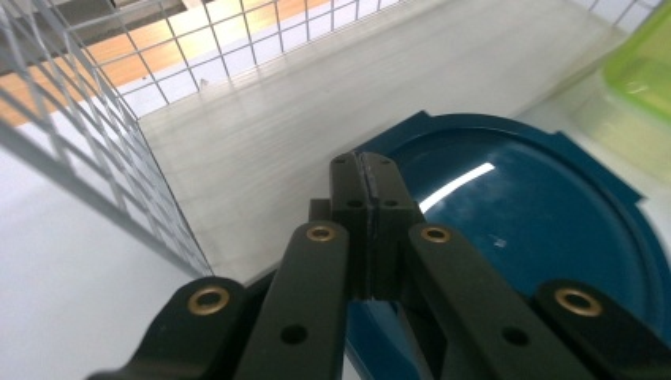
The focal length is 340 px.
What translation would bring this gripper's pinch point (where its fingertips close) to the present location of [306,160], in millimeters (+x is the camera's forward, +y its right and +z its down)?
(126, -30, -22)

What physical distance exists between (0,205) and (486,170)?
1.003 ft

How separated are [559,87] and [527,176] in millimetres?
167

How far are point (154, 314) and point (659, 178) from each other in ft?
1.161

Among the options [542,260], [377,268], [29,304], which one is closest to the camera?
[377,268]

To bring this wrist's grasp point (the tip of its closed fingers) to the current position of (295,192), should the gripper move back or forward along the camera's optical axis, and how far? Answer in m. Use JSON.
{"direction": "forward", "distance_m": 0.114}

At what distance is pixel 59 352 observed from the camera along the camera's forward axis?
19.0 cm

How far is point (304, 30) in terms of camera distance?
0.992 feet

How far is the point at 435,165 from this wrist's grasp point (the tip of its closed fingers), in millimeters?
79

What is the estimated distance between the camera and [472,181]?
17.2 centimetres

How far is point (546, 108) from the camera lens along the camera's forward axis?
0.280 metres

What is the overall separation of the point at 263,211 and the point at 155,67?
0.582 ft

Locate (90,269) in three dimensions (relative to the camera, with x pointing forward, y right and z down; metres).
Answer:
(0.211, -0.151, 0.049)

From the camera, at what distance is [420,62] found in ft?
0.932

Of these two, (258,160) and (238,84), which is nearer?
(258,160)

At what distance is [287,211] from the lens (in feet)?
0.719

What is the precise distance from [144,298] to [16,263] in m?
0.085

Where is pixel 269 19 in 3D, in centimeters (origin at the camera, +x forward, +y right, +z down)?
(32.1, -6.2, -16.0)

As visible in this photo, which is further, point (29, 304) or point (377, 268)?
point (29, 304)

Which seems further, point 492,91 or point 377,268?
point 492,91

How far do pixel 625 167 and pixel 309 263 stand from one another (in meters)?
0.288

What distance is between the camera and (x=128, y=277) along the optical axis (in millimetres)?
210

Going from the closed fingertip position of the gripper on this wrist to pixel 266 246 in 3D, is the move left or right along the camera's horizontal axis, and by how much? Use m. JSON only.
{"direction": "left", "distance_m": 0.052}

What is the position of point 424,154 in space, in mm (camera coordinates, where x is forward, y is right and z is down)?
(179, 47, -19)

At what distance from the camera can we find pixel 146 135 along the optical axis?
248mm

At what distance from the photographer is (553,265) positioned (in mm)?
147

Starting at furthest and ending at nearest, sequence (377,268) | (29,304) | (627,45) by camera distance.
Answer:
(627,45)
(29,304)
(377,268)
